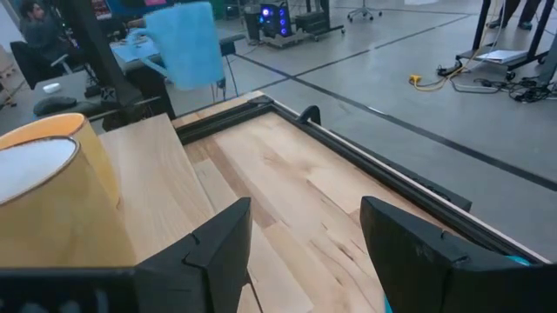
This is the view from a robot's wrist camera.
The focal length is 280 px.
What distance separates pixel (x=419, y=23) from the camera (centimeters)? 449.8
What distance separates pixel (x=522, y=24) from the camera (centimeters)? 323.4
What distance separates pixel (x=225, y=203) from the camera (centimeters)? 52.6
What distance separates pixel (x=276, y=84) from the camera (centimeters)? 334.3
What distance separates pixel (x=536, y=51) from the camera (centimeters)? 265.2
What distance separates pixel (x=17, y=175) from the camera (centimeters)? 20.1
